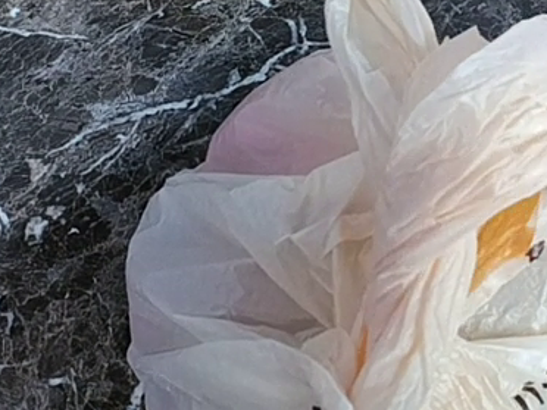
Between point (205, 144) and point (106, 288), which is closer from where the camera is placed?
point (106, 288)

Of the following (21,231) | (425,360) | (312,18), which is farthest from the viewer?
(312,18)

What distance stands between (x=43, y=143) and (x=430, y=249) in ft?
0.834

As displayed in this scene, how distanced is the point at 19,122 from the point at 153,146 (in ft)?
0.284

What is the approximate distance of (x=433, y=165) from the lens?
0.097m

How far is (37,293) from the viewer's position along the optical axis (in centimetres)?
24.8

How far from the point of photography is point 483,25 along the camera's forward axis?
38.8 cm

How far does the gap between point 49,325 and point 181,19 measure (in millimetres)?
215

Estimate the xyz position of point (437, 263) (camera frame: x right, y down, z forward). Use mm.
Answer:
(30, 11, 91)

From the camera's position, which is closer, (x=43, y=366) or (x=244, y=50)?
(x=43, y=366)

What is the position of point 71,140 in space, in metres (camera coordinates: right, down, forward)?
(-0.121, -0.036, 0.283)

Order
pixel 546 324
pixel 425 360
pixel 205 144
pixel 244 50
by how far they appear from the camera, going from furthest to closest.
1. pixel 244 50
2. pixel 205 144
3. pixel 546 324
4. pixel 425 360

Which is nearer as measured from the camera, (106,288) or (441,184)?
(441,184)

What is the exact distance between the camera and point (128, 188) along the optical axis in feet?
0.917

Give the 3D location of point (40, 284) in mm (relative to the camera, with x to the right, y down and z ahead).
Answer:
(-125, 44, 250)

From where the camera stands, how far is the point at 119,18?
1.049 ft

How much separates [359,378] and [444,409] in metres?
0.034

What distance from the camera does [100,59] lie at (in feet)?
1.002

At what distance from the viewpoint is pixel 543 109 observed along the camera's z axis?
9.7cm

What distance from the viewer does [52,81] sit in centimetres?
29.4

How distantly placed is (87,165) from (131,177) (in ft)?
0.090

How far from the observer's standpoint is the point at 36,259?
0.254m

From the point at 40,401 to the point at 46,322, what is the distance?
4.2 centimetres
